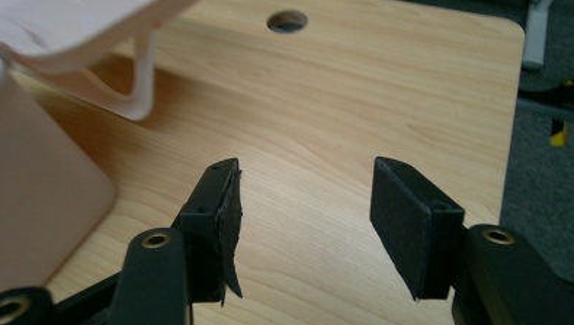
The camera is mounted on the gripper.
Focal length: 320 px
(1) How far off is the spot at (423, 266) from whoever took this picture? Round it. Write numbers in words.
Solution: Seven centimetres
(2) How far off is the spot at (368, 183) from whoever took this picture? Round it. Write numbers in words.
Solution: Twenty-five centimetres
(3) How far off is the spot at (563, 79) from whoever took this picture? Round it. Write numbers in words.
Solution: One hundred sixteen centimetres
